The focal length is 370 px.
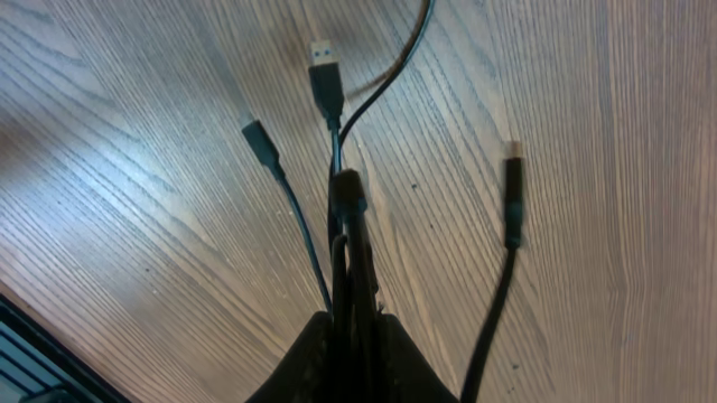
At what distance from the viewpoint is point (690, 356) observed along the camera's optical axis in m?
0.495

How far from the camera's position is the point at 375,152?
31.3 cm

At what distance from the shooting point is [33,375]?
368 millimetres

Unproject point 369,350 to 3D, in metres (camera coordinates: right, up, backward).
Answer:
(0.002, -0.034, -0.084)

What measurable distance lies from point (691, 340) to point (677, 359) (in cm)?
3.7

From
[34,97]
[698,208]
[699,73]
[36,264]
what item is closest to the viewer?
[34,97]

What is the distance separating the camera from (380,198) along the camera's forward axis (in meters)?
0.333

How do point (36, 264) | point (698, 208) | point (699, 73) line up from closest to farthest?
point (699, 73)
point (36, 264)
point (698, 208)

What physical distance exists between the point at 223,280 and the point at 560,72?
35.7 cm

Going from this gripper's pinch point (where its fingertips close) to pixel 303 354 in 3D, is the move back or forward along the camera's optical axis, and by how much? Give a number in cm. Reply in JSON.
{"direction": "back", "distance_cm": 2.6}

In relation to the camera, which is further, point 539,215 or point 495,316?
point 495,316

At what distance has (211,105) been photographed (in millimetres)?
281

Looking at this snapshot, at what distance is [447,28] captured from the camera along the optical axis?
0.272 meters

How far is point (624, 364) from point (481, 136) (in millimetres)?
416

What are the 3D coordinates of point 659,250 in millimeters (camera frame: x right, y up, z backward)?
(332, -53, -399)

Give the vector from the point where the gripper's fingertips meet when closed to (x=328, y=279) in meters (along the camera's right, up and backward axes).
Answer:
(-0.031, -0.045, -0.275)

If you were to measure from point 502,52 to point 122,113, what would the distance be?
0.298 meters

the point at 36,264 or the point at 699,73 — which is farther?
the point at 36,264

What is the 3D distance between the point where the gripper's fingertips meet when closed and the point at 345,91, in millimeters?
226

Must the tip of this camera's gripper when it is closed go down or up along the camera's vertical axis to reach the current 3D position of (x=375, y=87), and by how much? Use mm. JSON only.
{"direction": "up", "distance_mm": 124}

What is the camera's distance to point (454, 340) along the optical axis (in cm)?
43.3

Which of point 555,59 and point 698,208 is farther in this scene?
point 698,208

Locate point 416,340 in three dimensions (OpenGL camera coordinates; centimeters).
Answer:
(6.6, -16.3, -42.6)

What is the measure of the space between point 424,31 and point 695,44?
0.229m

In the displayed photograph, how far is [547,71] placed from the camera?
295 mm

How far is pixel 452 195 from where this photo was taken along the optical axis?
339mm

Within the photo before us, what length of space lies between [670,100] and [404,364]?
0.385 metres
